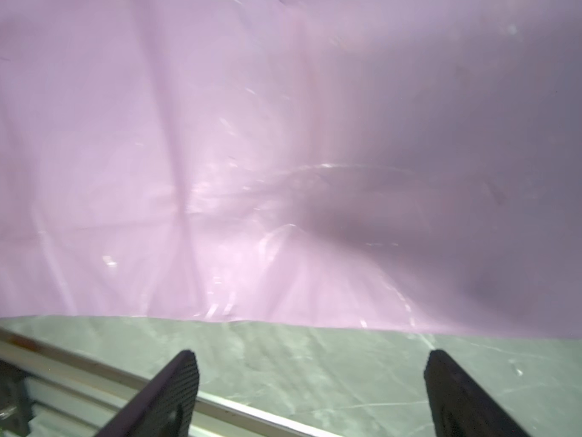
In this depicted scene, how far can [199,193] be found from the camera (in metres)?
0.164

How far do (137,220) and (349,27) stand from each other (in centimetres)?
15.9

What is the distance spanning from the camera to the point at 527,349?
0.401 ft

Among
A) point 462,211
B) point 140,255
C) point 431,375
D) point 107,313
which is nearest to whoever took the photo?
point 431,375

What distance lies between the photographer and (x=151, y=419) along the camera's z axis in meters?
0.075

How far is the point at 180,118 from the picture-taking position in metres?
0.156

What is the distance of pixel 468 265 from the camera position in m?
0.122

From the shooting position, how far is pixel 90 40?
6.46 inches

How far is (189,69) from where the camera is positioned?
5.75 inches

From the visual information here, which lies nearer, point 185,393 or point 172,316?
point 185,393

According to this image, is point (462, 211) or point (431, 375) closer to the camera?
point (431, 375)

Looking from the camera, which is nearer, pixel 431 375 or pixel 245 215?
pixel 431 375

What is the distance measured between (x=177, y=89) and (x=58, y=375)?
0.891 ft

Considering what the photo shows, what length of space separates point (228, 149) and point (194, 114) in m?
0.025

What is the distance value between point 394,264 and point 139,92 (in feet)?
0.524

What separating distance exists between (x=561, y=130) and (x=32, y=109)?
0.947 ft

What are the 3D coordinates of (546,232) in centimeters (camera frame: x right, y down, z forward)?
(10.2, 0.5, 10.8)

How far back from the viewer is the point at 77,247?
21.7cm

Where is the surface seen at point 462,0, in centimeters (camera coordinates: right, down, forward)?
(6.4, -7.6, 9.8)

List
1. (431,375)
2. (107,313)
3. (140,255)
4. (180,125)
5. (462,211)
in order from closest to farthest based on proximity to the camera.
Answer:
1. (431,375)
2. (462,211)
3. (180,125)
4. (140,255)
5. (107,313)

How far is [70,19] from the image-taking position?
166 millimetres

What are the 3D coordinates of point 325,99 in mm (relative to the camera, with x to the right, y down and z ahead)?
(15, -50, 126)

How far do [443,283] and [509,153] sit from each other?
0.192 feet
